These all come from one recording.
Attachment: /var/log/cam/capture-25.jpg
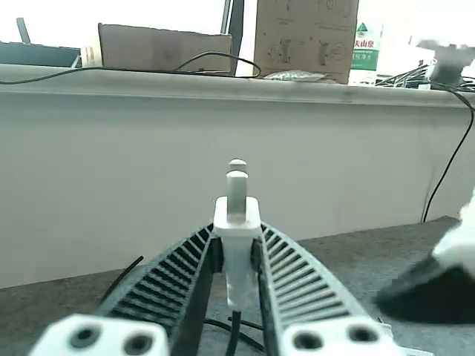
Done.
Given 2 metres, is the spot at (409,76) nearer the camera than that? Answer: Yes
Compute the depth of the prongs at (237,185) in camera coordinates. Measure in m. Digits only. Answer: 0.119
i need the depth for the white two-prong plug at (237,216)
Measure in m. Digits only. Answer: 0.122
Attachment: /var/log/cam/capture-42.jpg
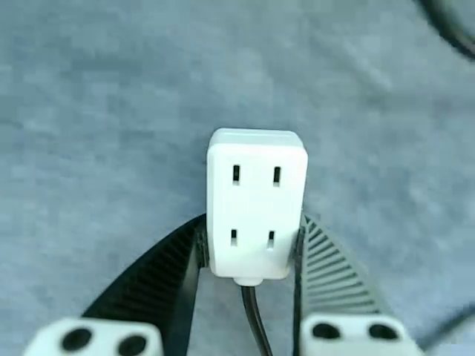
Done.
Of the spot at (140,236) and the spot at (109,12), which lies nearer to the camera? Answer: spot at (109,12)
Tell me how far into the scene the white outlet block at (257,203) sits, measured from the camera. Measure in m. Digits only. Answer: 0.111
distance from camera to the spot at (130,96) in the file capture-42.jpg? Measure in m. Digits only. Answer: 0.121
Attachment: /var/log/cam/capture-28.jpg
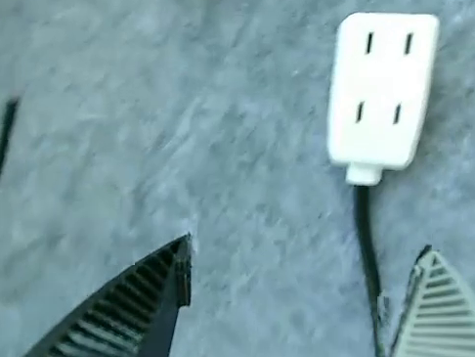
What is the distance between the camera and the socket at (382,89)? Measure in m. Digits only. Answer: 0.149
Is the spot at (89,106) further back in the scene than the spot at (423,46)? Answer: Yes
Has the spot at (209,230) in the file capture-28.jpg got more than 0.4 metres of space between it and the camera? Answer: No
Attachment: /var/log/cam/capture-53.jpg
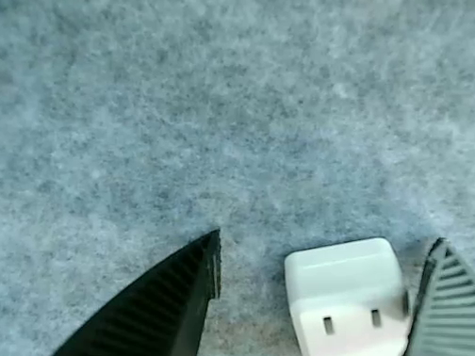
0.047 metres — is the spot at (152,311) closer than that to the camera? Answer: No
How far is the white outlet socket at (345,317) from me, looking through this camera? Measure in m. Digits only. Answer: 0.105
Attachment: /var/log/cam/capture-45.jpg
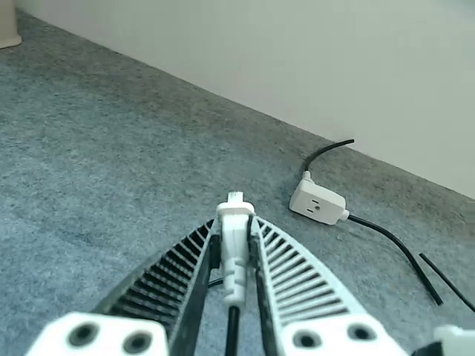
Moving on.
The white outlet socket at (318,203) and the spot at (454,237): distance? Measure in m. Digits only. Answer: 0.205
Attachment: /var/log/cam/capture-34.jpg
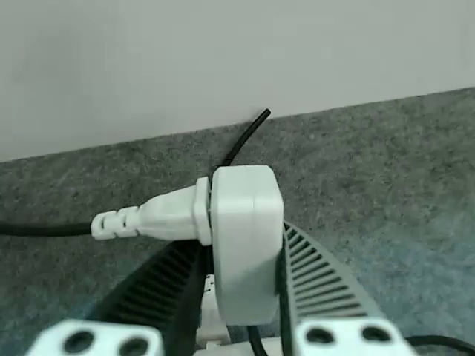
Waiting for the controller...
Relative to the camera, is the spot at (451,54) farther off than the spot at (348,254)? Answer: Yes
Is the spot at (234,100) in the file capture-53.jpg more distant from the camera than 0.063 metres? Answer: Yes
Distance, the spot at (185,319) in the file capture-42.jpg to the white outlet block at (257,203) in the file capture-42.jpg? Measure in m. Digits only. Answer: 0.041
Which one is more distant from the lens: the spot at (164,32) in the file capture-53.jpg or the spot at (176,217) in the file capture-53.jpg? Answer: spot at (176,217) in the file capture-53.jpg
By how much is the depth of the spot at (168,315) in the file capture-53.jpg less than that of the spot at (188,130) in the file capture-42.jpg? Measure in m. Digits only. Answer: 0.031
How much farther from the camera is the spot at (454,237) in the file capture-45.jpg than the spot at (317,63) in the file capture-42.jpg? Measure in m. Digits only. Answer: 0.284
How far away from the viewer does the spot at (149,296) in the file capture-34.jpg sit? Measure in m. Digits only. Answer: 0.090
